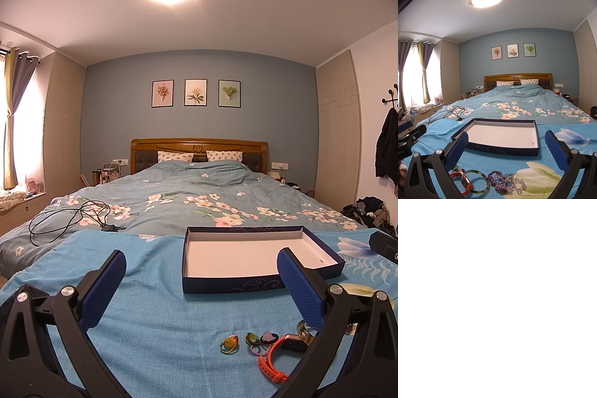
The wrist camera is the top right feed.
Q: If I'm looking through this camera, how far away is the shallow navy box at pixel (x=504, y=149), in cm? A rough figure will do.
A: Its depth is about 24 cm.
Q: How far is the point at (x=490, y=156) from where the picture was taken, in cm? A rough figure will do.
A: Roughly 24 cm from the viewpoint.
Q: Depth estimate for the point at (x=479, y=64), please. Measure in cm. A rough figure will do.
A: Depth: 266 cm.
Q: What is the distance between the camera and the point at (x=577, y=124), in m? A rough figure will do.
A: Around 0.31 m.
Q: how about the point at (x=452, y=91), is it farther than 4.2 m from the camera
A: No
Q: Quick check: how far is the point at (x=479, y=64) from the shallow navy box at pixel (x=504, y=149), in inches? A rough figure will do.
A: I get 108 in.
